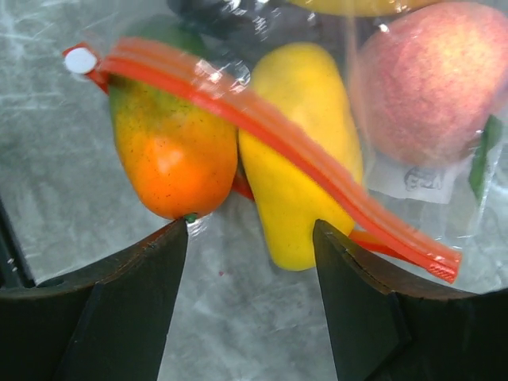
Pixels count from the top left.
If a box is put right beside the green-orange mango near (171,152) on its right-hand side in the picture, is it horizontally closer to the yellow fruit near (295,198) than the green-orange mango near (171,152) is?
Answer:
yes
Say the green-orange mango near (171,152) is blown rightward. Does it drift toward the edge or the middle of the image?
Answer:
the middle
